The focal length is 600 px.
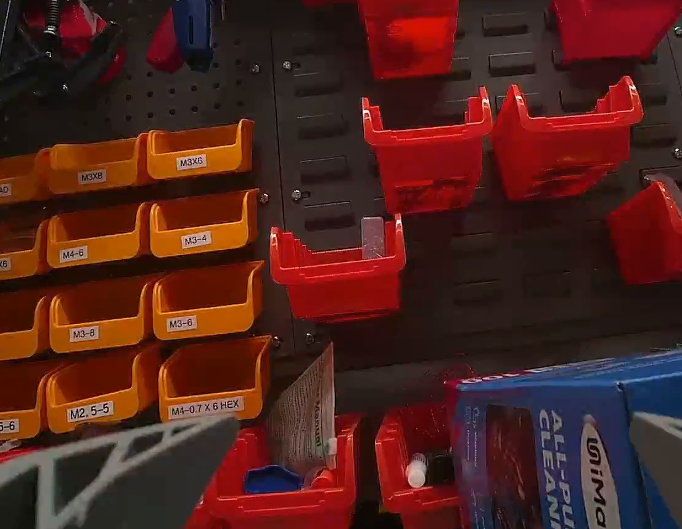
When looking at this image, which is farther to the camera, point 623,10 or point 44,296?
point 44,296

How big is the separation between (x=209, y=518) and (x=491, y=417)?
0.23 m

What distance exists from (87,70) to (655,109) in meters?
0.58

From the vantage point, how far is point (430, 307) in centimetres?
60.7

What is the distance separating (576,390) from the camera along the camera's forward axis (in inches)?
7.44

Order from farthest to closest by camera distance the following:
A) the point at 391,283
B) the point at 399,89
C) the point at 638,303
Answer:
the point at 399,89, the point at 638,303, the point at 391,283

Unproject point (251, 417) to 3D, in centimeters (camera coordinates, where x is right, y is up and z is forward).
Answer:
(-8.0, -13.4, 53.3)

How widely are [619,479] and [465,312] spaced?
439mm

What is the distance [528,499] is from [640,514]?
3.45 inches

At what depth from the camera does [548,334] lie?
0.59 m

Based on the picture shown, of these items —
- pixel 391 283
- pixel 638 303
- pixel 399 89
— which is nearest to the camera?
pixel 391 283

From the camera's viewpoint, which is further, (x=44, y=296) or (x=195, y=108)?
(x=195, y=108)

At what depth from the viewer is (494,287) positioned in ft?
1.98

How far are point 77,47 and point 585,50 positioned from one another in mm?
521

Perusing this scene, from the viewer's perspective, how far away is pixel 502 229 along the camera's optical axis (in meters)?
0.61

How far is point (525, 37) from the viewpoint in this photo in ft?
2.13

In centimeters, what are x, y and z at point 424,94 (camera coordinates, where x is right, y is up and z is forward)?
(8.9, 18.8, 65.0)

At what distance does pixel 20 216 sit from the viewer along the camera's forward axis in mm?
628

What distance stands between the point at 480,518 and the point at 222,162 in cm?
39.7

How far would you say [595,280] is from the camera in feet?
1.95

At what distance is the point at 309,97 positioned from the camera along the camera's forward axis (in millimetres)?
663

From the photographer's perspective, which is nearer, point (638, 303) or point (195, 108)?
point (638, 303)

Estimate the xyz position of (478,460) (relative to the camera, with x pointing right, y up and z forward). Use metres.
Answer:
(0.072, -0.106, 0.314)
